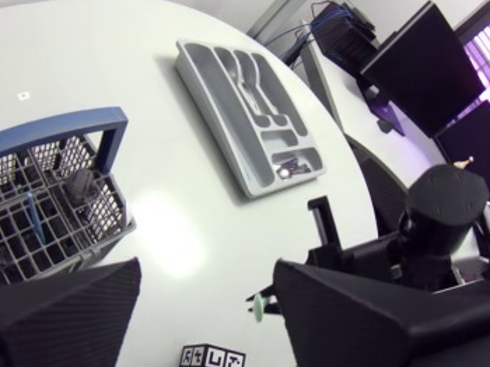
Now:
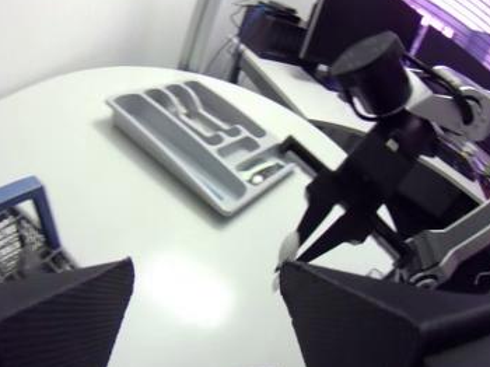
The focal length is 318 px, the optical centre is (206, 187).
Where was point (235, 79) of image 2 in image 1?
[292, 61]
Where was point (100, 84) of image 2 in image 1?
[175, 22]
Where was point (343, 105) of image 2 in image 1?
[379, 133]
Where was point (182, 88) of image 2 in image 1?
[248, 58]
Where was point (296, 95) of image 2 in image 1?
[341, 105]
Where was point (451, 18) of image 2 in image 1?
out of view
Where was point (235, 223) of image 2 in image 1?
[254, 207]
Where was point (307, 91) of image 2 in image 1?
[352, 105]
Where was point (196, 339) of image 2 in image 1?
[185, 299]
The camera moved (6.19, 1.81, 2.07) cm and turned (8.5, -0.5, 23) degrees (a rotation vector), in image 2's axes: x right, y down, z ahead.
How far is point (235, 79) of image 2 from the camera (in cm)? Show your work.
Match in image 1: (292, 61)
Lens distortion: too large to triangulate
Depth by eye ~ 156.5 cm
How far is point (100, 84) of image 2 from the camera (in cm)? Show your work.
Match in image 1: (175, 22)
Lens distortion: too large to triangulate
Depth by eye ~ 78.0 cm
